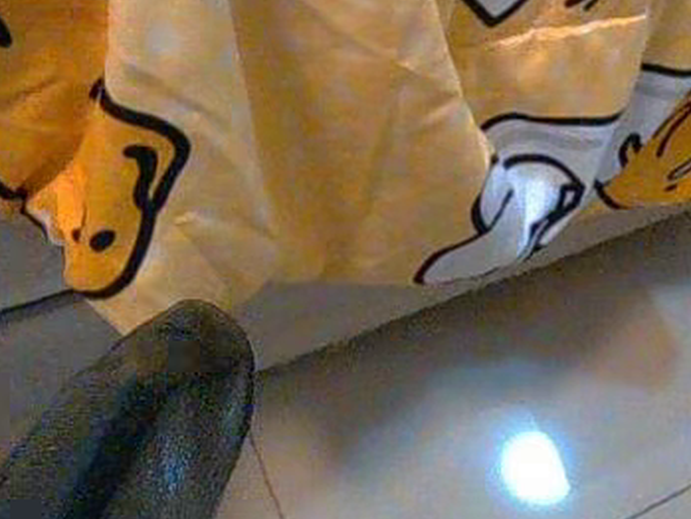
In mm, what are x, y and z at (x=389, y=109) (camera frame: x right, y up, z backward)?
(19, 61, -333)

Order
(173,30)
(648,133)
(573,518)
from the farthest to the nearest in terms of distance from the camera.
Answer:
(573,518) > (648,133) > (173,30)

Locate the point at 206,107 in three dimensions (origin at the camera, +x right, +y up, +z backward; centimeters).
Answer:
(-4.8, 5.4, -29.8)

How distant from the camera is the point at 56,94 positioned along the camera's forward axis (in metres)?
0.327

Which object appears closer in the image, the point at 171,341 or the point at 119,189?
the point at 171,341

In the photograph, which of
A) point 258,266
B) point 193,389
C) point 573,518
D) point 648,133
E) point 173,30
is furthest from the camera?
point 573,518

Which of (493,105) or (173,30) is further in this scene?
(493,105)

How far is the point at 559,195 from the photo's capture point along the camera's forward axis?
1.559 feet

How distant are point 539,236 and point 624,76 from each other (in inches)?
4.35

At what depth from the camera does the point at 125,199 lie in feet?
1.012

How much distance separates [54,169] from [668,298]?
0.657 meters

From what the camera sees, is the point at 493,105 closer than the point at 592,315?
Yes

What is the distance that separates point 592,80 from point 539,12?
63 mm

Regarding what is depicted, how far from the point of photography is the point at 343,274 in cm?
46.2

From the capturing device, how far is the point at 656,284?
32.33 inches

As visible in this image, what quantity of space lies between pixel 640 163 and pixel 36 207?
40.2 cm

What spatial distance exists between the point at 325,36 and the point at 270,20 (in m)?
0.021

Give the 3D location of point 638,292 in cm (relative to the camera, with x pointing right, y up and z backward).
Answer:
(30.8, -3.4, -81.6)

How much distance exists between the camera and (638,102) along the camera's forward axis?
1.541 feet

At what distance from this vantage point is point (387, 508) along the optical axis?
0.698m

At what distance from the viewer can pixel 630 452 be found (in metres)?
0.744

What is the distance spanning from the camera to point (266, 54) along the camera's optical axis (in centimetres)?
31.2
